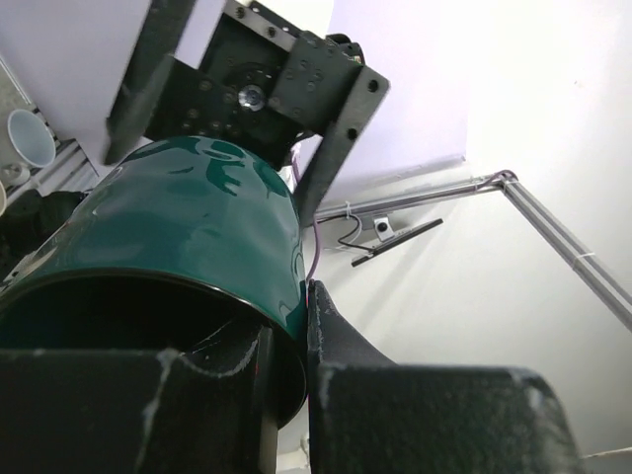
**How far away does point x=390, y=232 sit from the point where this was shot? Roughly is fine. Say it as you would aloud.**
ninety-three centimetres

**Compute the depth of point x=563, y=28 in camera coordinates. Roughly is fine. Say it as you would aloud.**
eighty-one centimetres

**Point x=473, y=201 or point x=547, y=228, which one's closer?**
point x=547, y=228

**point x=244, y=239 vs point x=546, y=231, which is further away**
point x=546, y=231

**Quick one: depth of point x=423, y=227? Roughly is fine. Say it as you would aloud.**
seventy-nine centimetres

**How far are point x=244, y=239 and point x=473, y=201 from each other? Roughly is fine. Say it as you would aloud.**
one hundred eight centimetres

